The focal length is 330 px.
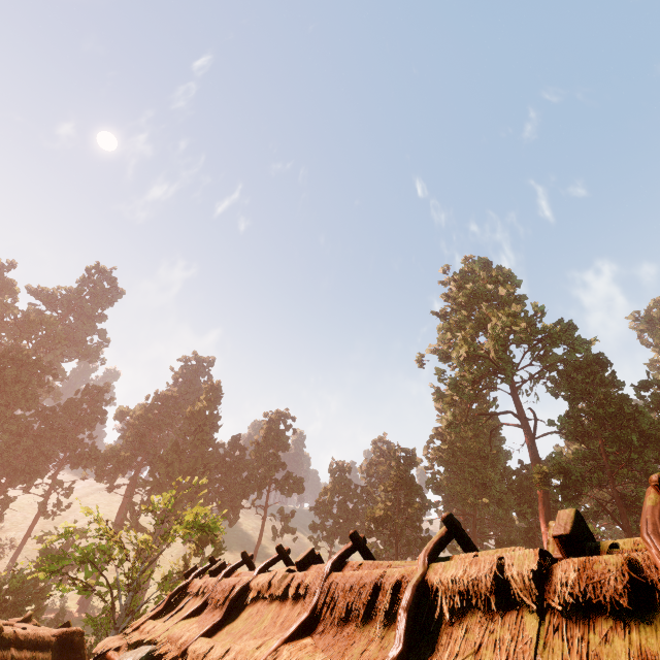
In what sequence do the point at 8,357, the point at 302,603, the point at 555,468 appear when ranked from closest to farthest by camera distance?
the point at 302,603 → the point at 555,468 → the point at 8,357

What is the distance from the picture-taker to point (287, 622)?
4211 mm

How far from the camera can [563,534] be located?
255 centimetres

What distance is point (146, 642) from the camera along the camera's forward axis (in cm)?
634

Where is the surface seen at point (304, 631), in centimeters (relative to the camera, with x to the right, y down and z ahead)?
(-29, 343, 375)

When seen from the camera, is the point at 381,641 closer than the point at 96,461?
Yes

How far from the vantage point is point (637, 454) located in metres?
26.9

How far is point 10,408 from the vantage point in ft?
150

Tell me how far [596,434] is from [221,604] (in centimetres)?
3800

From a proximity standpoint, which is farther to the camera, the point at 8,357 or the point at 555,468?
the point at 8,357

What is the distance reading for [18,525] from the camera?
64.2 m

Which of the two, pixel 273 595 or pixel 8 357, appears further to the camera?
pixel 8 357

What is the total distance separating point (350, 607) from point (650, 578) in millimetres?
2879

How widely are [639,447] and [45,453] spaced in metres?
68.7

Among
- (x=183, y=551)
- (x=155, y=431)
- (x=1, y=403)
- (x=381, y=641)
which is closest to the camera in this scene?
(x=381, y=641)

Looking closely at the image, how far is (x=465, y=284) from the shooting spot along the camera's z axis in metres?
49.6

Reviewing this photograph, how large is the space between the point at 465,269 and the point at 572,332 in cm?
2081

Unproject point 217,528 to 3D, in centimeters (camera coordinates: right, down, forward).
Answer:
(-699, 1229, 2044)

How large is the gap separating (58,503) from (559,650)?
5818cm

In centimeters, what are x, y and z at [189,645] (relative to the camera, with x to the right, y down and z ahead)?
(-206, 462, 484)

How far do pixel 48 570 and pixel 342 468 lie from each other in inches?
1654

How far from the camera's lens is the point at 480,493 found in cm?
4406

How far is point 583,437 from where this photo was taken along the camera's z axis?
31.7 meters
